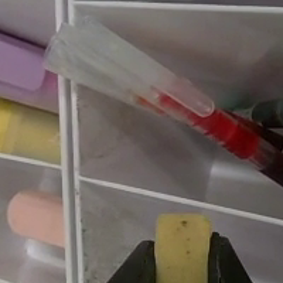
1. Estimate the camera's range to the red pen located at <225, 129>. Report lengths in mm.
The depth is 172 millimeters.
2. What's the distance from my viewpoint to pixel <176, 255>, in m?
That's 0.129 meters.
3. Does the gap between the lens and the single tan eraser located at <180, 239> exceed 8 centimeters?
Yes
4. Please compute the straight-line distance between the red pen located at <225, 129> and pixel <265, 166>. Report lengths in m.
Around 0.020 meters, point to point.
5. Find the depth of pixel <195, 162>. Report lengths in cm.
Maybe 23.9 centimeters.
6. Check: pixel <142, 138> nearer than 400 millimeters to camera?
Yes
